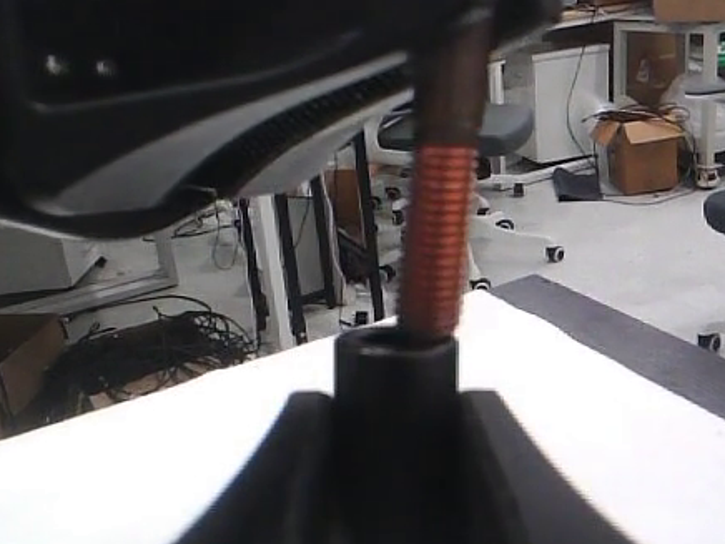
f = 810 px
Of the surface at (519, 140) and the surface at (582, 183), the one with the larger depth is the surface at (582, 183).
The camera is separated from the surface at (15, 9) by 11 centimeters.
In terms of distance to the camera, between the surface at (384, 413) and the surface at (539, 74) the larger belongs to the surface at (539, 74).
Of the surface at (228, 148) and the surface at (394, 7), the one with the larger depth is the surface at (228, 148).
